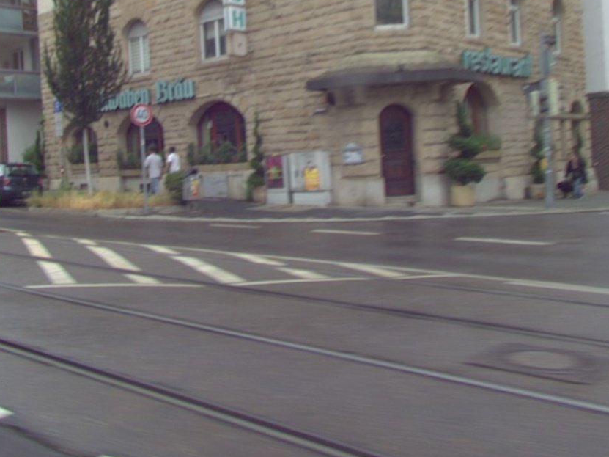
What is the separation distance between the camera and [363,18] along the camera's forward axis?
1945 centimetres

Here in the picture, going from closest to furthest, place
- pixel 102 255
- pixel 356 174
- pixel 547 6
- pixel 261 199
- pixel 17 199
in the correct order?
pixel 102 255 < pixel 356 174 < pixel 261 199 < pixel 17 199 < pixel 547 6

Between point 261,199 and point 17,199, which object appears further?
point 17,199

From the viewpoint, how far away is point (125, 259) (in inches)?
441

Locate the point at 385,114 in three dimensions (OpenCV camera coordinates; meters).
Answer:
(2.16, -3.04, 20.30)

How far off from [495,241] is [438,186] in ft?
23.7

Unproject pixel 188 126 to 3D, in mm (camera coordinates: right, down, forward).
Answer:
(-3864, -3287, 23918)

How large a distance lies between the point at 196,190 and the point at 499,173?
9.81 m

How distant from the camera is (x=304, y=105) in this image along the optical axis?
20913 mm

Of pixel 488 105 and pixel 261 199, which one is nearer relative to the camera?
pixel 261 199

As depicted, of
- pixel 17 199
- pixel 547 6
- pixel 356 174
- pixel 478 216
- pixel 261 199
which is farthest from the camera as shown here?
pixel 547 6

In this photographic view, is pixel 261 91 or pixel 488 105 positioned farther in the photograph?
pixel 488 105

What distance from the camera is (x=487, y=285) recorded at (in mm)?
8346

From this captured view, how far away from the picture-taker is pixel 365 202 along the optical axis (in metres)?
19.8

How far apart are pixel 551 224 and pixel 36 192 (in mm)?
16486

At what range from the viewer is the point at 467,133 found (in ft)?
65.1

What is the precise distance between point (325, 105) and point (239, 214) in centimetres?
385

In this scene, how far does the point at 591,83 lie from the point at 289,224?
20.1m

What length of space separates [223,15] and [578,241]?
14058mm

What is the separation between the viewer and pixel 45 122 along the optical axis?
2897 centimetres

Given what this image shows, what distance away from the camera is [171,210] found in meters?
19.9

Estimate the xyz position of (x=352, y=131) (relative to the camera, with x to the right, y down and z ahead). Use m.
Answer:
(1.24, -2.54, 19.87)

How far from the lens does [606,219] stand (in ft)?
52.1
